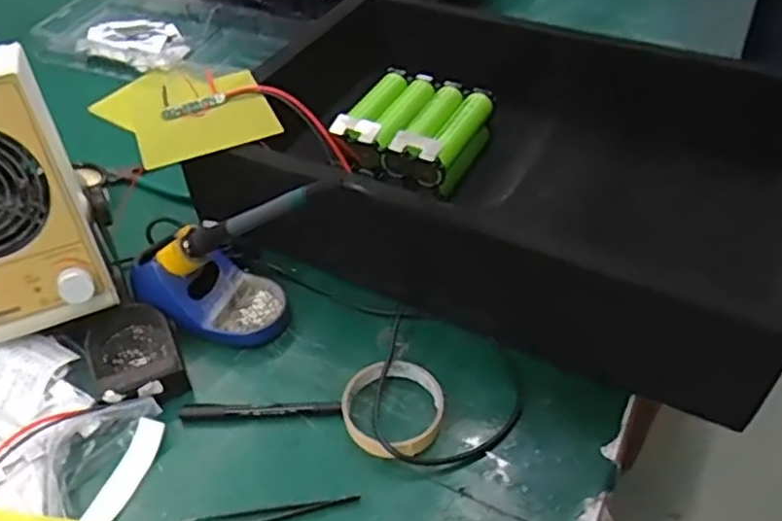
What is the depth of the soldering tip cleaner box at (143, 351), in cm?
61.0
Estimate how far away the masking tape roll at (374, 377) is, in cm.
55.8
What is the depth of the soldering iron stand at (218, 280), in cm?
63.5
